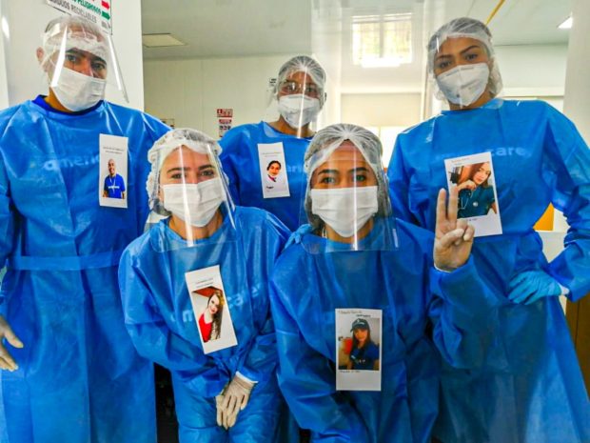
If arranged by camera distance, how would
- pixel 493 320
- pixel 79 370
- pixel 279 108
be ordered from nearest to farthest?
pixel 493 320 < pixel 79 370 < pixel 279 108

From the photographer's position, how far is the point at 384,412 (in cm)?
130

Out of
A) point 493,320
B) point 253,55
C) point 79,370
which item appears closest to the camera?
point 493,320

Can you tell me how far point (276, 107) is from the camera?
1885 millimetres

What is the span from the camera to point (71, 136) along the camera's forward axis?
58.2 inches

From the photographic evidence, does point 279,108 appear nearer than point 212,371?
No

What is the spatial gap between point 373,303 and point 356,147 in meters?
0.47

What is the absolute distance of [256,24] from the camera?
3260mm

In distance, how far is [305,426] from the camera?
130 cm

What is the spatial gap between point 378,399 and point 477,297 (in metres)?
0.44

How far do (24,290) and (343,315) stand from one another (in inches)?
42.4

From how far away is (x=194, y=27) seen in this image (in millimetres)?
3652

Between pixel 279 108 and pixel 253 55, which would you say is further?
pixel 253 55

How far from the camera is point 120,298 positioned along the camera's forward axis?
1.54 m

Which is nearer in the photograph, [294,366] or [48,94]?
[294,366]

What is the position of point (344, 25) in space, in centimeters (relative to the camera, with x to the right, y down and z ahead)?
(36, -142, 319)

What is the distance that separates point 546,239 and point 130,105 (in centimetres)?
218

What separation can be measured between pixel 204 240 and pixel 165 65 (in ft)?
9.10

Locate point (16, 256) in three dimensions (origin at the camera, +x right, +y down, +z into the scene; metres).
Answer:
(-0.93, 0.12, 1.47)

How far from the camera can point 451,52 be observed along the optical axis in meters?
1.41

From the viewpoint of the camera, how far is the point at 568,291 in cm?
127

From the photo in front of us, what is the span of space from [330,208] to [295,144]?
0.64 metres

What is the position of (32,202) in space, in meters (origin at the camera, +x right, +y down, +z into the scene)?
(-0.86, -0.06, 1.44)
